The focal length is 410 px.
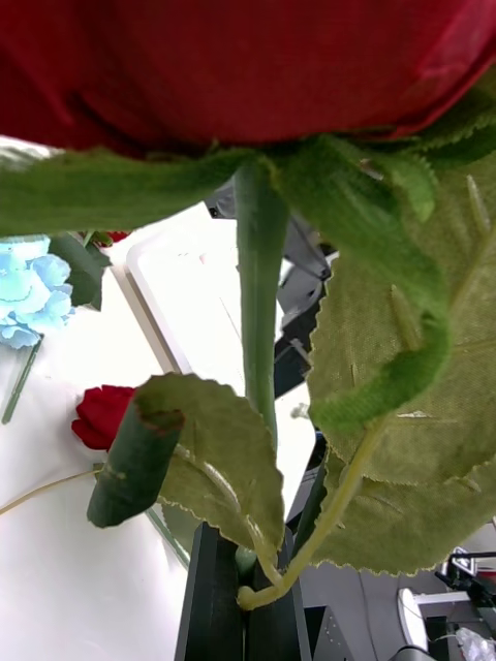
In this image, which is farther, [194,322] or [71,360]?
[194,322]

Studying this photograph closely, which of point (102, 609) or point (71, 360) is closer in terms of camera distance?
point (102, 609)

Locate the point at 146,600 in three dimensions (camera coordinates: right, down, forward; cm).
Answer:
(-10.6, 28.8, 42.7)

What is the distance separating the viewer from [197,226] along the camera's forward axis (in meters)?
0.625

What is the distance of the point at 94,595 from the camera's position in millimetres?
383

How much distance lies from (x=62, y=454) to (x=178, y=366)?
0.753 ft

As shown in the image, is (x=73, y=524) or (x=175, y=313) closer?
(x=73, y=524)

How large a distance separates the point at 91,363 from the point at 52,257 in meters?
0.165

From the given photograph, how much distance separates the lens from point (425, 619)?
337.0 cm

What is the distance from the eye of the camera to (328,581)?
2.394m

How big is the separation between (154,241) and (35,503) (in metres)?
0.370

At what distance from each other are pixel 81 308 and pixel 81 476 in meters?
0.206

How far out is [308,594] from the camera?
2161 mm

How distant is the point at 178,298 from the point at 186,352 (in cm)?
10.4

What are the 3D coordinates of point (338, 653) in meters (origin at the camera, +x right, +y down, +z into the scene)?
(0.412, 1.440, 1.785)

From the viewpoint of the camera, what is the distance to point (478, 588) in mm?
1518

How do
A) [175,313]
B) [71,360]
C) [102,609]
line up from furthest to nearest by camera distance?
[175,313], [71,360], [102,609]

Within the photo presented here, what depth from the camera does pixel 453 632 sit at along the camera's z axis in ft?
11.137

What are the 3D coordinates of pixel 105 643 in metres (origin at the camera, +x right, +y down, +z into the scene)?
(-0.131, 0.293, 0.374)

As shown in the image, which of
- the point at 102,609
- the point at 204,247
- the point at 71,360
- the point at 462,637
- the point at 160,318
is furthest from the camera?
the point at 462,637

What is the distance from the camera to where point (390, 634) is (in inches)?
110.48

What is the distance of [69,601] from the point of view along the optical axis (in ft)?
1.189

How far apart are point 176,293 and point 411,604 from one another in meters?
3.736
